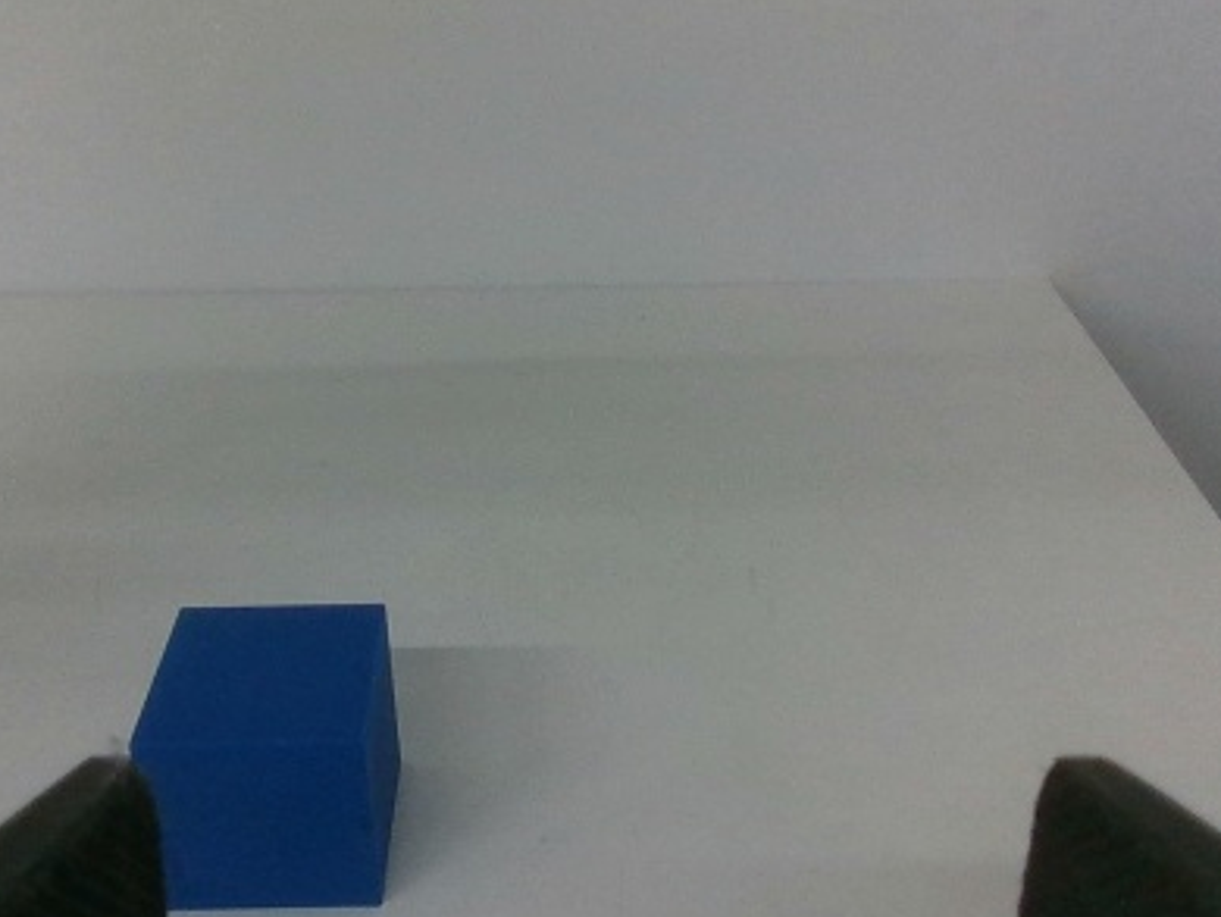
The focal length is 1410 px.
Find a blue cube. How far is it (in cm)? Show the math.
Pixel: (270, 718)
Endpoints: (266, 608), (266, 906)
Span in pixels = 906 - 608 = 298 px
True span ≈ 6.6 cm
Depth = focal length * true span / span in pixels = 1410 * 6.6 / 298 = 31.2 cm
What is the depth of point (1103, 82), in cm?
57.6
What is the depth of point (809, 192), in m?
0.602
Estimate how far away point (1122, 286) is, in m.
0.619
